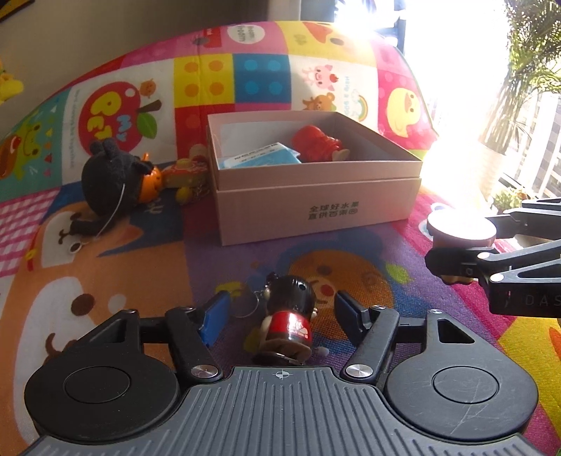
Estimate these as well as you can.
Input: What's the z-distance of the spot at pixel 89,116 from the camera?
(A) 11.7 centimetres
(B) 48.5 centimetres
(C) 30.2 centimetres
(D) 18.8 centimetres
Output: C
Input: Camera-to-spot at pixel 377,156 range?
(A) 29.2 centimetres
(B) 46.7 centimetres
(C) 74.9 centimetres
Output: A
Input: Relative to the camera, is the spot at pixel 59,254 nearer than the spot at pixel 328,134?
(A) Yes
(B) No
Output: A
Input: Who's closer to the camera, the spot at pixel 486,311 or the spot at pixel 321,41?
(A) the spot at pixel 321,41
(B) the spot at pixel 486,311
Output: B
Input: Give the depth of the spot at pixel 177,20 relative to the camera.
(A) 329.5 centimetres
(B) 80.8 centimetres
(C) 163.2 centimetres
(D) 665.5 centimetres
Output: B
